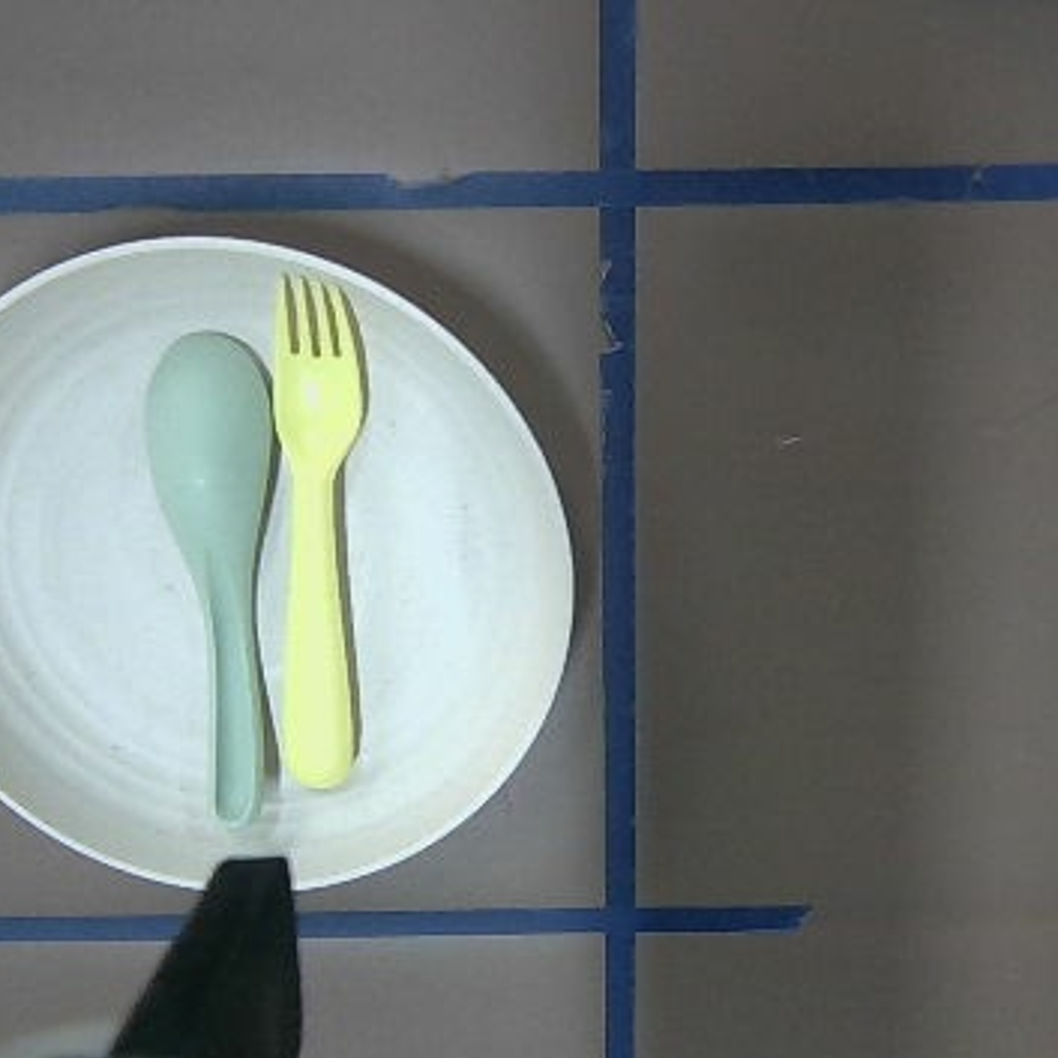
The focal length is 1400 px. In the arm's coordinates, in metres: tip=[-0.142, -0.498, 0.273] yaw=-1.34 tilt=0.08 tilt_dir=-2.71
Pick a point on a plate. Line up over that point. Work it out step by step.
Plate: at (37, 594)
Going straight down, the gripper lands at: (655, 426)
Offset right in the image: about -0.187 m
Offset up in the image: about -0.048 m
Image right, in the arm's axes = (cos(yaw), sin(yaw)) = (cos(-1.34), sin(-1.34)) = (0.229, -0.973)
Image up, in the arm's axes = (-sin(yaw), cos(yaw)) = (0.973, 0.229)
Move = offset right * image right + offset up * image up = -0.187 * (0.229, -0.973) + (-0.048) * (0.973, 0.229) = (-0.090, 0.171) m
Target = tip + move = (-0.142, -0.498) + (-0.090, 0.171) = (-0.232, -0.327) m
Distance to move = sqrt((-0.090)^2 + 0.171^2) = 0.193 m
Lined up before moving (within 0.02 m)? 0.193 >= 0.02, so no
